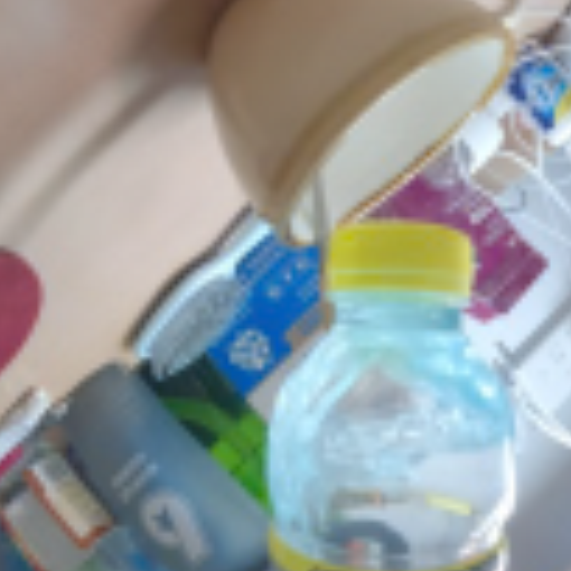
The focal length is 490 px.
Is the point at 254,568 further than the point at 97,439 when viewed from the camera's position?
No

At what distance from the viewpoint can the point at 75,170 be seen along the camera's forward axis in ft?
0.53

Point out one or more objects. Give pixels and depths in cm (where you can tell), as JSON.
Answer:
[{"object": "table", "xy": [92, 148], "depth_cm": 16.0}, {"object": "bottle", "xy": [389, 484], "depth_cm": 8.1}, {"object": "clear cup", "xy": [103, 540]}]

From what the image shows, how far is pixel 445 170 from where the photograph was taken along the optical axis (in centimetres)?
42.4

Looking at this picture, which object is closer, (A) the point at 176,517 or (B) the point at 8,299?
(B) the point at 8,299

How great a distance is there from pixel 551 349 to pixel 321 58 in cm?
60.3

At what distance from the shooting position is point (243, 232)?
31.3 cm

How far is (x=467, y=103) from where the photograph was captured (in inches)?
5.84

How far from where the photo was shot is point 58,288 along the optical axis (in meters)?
0.21

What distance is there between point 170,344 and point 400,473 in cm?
26.9

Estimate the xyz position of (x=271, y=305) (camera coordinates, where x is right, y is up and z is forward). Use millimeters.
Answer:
(-11, -14, 370)

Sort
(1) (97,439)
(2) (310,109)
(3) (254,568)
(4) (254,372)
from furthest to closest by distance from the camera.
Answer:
(4) (254,372), (1) (97,439), (3) (254,568), (2) (310,109)

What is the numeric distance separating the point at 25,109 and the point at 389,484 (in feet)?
0.45

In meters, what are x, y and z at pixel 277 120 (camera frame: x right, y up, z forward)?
(-0.003, 0.038, 0.109)

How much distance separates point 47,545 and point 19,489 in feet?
0.14

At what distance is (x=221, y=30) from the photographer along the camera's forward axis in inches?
5.41

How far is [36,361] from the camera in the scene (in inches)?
9.61

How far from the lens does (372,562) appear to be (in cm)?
8.1
